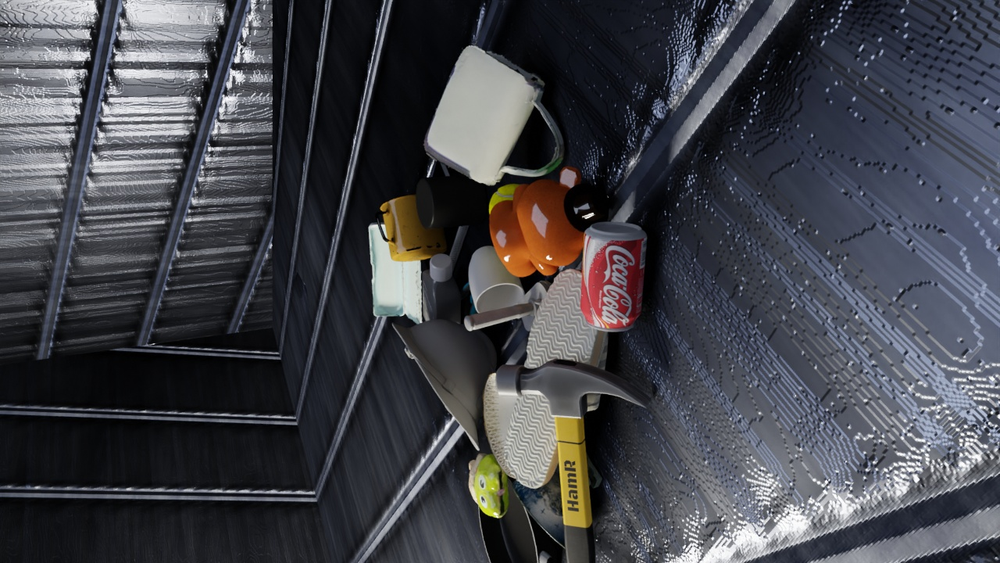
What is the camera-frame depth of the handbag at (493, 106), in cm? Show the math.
Edge pixels: (439, 102), (563, 153)
Actual size across the line of sight: about 17.0 cm
Size in pixels = sqrt((563 - 439)^2 + (153 - 102)^2) = 134 px
Focal length: about 720 px
Depth = focal length * actual size / size in pixels = 720 * 17.0 / 134 = 91.3 cm
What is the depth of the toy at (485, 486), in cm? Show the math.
Edge pixels: (488, 453), (490, 517)
Actual size across the line of sight: about 9.4 cm
Size in pixels = sqrt((490 - 488)^2 + (517 - 453)^2) = 64 px
Depth = focal length * actual size / size in pixels = 720 * 9.4 / 64 = 105.8 cm
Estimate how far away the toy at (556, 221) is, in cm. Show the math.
Edge pixels: (488, 215), (607, 215)
Actual size across the line of sight: about 13.7 cm
Size in pixels = 607 - 488 = 119 px
Depth = focal length * actual size / size in pixels = 720 * 13.7 / 119 = 82.9 cm
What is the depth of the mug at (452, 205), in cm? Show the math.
Edge pixels: (415, 201), (488, 201)
Actual size across the line of sight: about 11.3 cm
Size in pixels = 488 - 415 = 73 px
Depth = focal length * actual size / size in pixels = 720 * 11.3 / 73 = 111.5 cm
